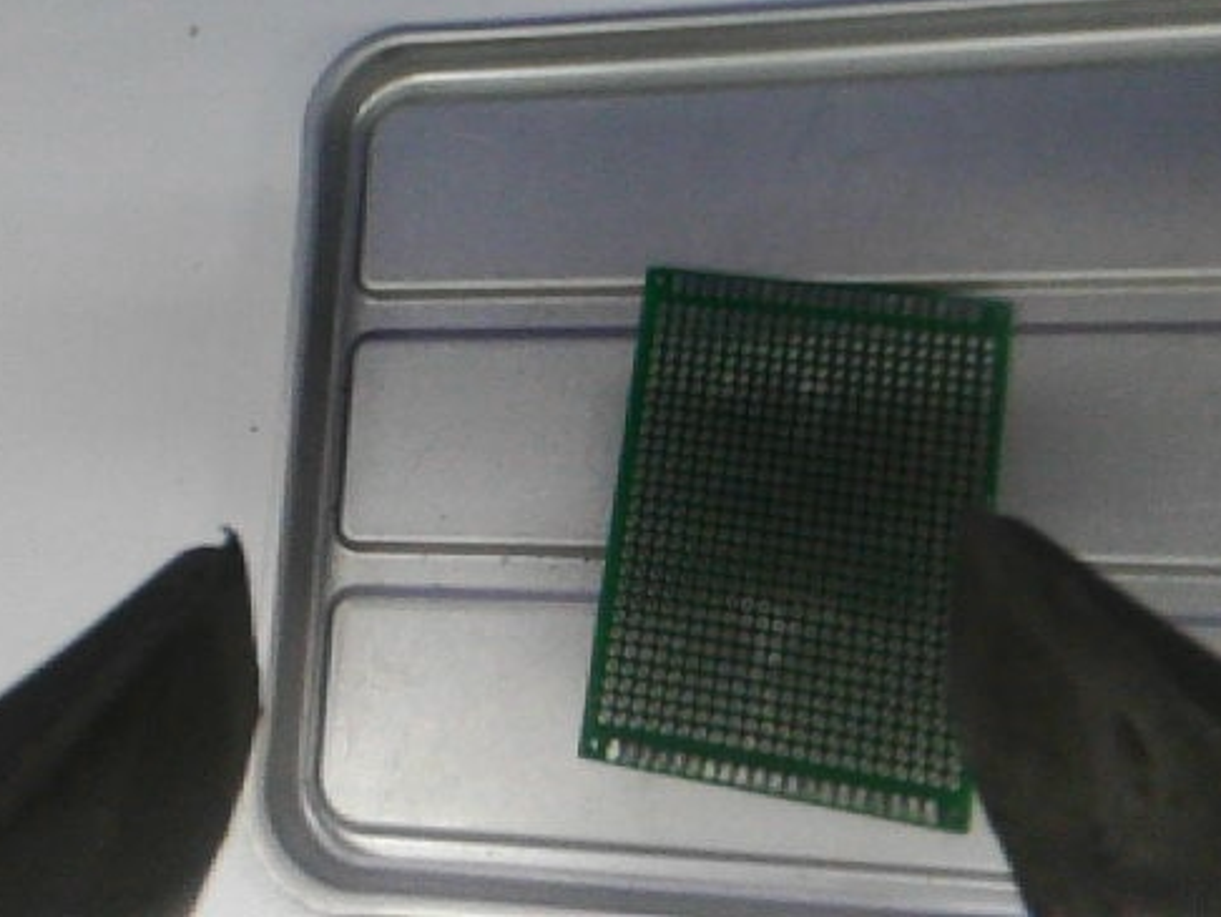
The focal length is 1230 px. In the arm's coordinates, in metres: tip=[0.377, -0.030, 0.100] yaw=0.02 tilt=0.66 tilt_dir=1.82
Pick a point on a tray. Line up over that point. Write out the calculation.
Tray: at (1141, 162)
Spot straight below the gripper: (708, 632)
Offset right in the image ≈ 0.076 m
Offset up in the image ≈ 0.073 m
Image right, in the arm's axes = (cos(yaw), sin(yaw)) = (cos(0.02), sin(0.02)) = (1.000, 0.020)
Image up, in the arm's axes = (-sin(yaw), cos(yaw)) = (-0.020, 1.000)
Move = offset right · image right + offset up · image up = 0.076 · (1.000, 0.020) + 0.073 · (-0.020, 1.000) = (0.075, 0.075) m
New position = tip + move = (0.377, -0.030) + (0.075, 0.075) = (0.452, 0.045) m
Distance to move = √(0.075² + 0.075²) = 0.106 m
Lined up already (within 0.02 m)? 0.106 ≥ 0.02, so no
